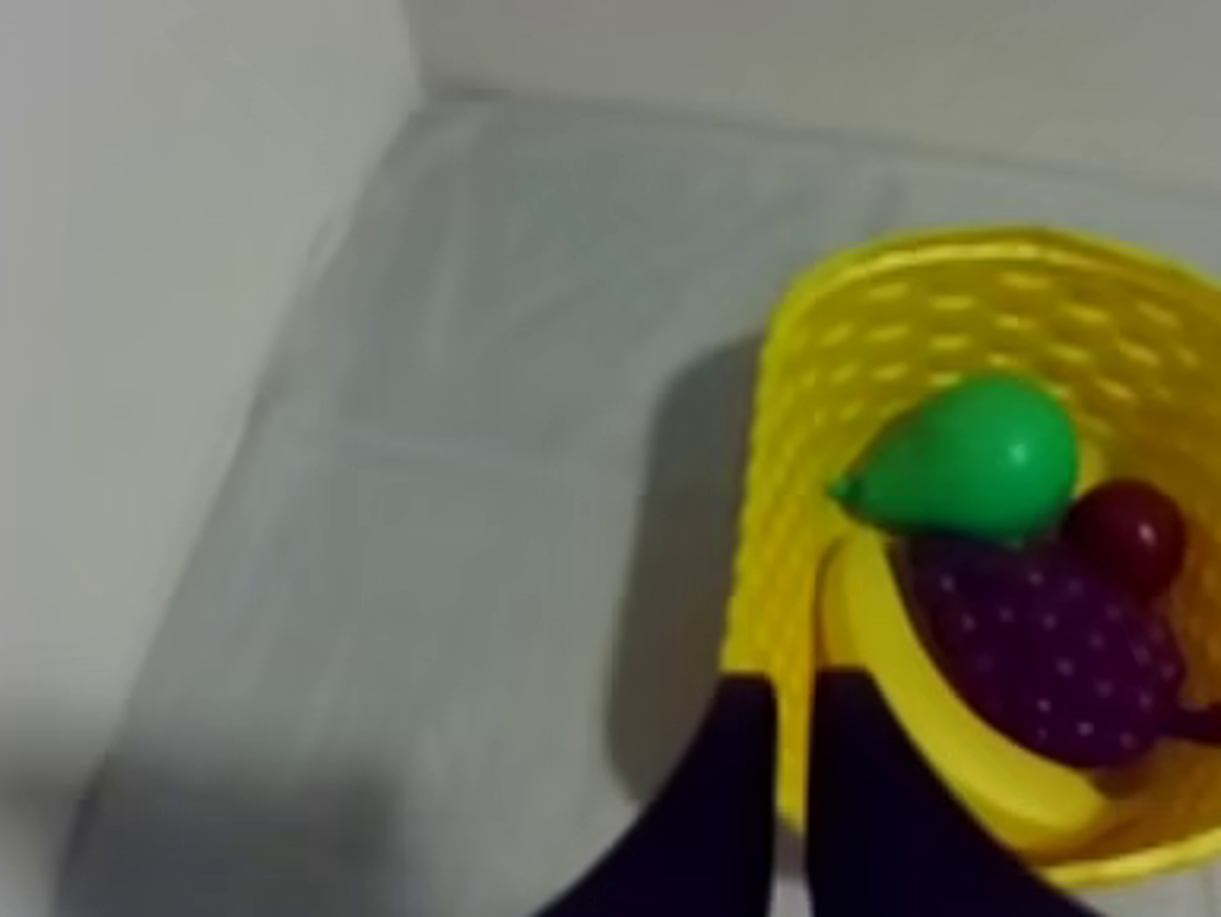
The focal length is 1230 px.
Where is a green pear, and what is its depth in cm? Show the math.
Position in the image: (968, 458)
Opposite edges: (875, 444), (1080, 465)
Size in pixels = √((1080 − 875)² + (465 − 444)²) = 206 px
Physical size ≈ 8.3 cm
Depth = focal length × physical size / size in pixels = 1230 × 8.3 / 206 = 49.6 cm
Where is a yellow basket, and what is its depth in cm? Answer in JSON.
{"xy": [1032, 264], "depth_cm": 46.5}
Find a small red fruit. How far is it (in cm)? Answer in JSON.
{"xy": [1130, 531], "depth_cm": 45.2}
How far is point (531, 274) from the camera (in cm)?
59.7
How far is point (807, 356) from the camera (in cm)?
45.2
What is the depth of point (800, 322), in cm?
44.4
